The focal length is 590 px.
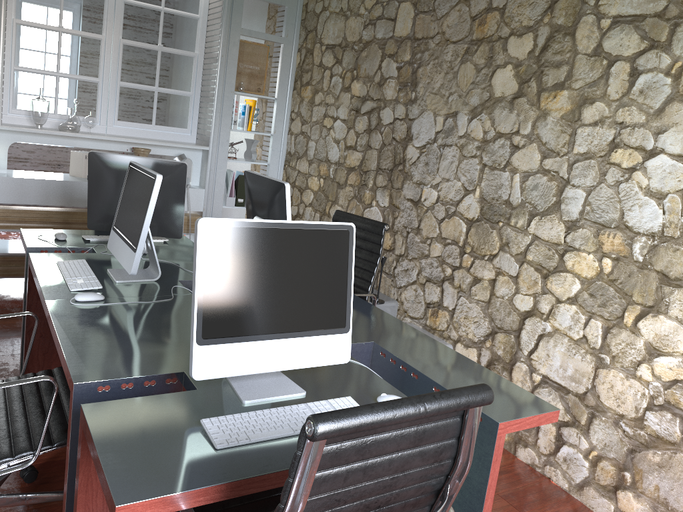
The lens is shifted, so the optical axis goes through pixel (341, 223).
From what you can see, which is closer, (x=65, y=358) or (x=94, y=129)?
(x=65, y=358)

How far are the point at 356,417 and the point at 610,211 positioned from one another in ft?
6.51

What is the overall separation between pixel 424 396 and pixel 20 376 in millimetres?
1723

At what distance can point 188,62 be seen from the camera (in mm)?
4947

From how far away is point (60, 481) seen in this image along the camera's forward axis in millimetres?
2300

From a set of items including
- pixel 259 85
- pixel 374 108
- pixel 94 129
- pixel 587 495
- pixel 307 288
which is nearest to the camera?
pixel 307 288

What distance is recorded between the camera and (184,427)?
1.42m

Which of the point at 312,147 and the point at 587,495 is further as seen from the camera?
the point at 312,147

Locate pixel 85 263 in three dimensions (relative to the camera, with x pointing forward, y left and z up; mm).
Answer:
(2639, 1146, -179)

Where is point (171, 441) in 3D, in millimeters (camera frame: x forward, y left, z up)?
(1349, 389, -500)

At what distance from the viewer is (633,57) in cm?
250

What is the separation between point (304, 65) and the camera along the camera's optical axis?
4.93 metres

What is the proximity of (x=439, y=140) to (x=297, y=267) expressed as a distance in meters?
2.06

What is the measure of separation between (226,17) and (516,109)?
266 cm

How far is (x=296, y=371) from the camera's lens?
183cm

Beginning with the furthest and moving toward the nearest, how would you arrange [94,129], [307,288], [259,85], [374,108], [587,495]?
[259,85] → [94,129] → [374,108] → [587,495] → [307,288]

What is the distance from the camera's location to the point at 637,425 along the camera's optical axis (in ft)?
7.99

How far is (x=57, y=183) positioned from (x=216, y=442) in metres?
3.52

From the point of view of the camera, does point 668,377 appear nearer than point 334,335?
No

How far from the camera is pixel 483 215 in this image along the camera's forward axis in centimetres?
319

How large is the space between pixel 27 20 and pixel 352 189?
2.66 m

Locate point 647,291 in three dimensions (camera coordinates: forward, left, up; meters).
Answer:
(2.41, -1.25, -0.28)

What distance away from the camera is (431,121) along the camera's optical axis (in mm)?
3566
